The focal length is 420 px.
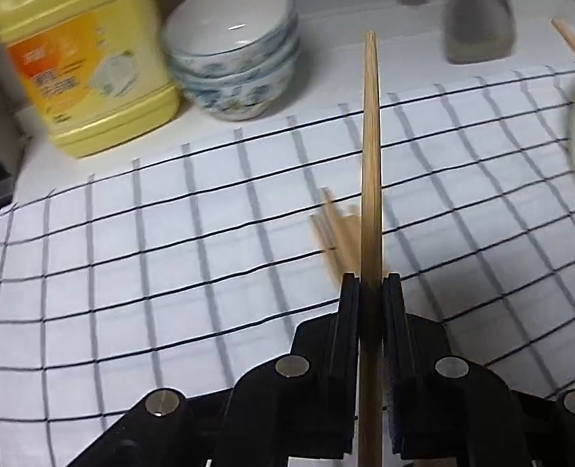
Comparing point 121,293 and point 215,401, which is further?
point 121,293

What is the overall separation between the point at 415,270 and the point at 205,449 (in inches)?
8.92

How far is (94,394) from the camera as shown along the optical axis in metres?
0.248

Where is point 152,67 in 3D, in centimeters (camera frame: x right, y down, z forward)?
(-12.2, -13.8, 32.8)

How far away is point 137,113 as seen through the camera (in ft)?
1.158

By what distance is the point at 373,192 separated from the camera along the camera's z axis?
0.140 metres

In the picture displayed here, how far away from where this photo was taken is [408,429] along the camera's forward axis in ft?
0.221

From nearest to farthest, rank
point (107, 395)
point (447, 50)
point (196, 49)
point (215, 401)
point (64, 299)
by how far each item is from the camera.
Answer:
point (215, 401), point (107, 395), point (64, 299), point (196, 49), point (447, 50)

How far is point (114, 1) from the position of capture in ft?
0.871

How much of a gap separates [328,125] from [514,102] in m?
0.187

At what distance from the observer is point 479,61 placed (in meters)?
0.395

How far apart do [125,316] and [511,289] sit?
0.269 metres

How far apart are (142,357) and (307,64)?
32.9 cm

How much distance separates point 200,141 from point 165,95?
0.200 feet

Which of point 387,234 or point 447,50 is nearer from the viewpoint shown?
point 387,234

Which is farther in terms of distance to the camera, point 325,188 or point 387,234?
point 325,188

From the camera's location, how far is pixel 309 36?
0.416 meters

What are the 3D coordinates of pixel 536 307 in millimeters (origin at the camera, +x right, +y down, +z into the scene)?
(165, 55, 243)

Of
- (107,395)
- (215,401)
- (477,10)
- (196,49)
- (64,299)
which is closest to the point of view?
(215,401)

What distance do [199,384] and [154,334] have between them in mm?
48

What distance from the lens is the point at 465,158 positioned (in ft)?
1.054

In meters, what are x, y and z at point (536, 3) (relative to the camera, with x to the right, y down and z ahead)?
(0.337, -0.317, 0.435)

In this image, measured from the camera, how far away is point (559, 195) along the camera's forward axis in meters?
0.288
